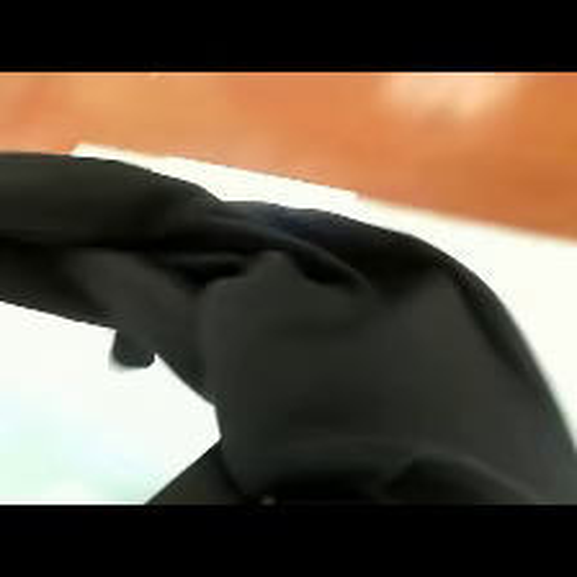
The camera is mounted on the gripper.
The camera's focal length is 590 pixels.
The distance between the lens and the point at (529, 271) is 24.1 in.
